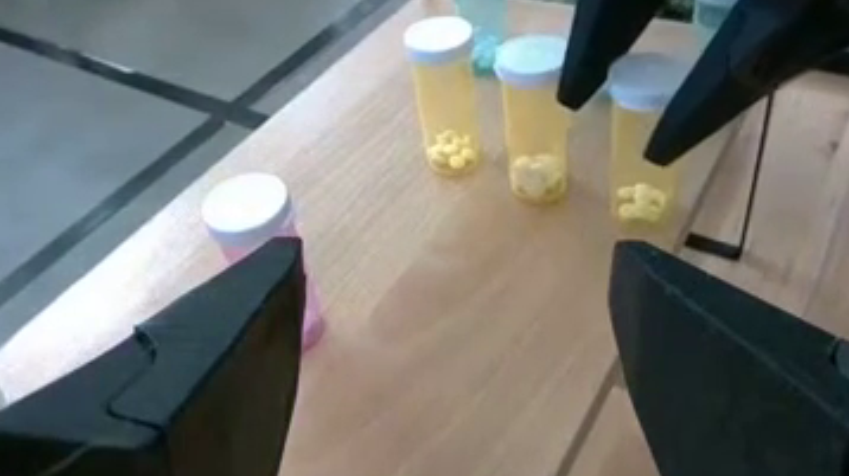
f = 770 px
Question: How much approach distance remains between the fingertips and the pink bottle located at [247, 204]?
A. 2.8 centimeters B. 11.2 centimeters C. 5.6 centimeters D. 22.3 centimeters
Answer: B. 11.2 centimeters

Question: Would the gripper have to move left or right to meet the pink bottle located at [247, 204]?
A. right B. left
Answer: B. left

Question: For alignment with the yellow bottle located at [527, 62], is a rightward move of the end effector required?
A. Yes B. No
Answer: A. Yes

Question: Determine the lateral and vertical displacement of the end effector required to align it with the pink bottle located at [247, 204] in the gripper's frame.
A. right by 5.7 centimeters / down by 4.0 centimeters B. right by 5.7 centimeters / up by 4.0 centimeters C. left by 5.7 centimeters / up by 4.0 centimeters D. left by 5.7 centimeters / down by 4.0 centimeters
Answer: D. left by 5.7 centimeters / down by 4.0 centimeters

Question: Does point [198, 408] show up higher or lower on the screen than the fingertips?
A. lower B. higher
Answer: A. lower

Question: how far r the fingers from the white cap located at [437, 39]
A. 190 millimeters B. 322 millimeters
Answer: A. 190 millimeters

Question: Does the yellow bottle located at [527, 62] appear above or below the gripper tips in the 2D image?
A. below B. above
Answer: B. above

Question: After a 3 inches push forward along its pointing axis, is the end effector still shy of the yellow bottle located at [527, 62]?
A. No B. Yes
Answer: B. Yes

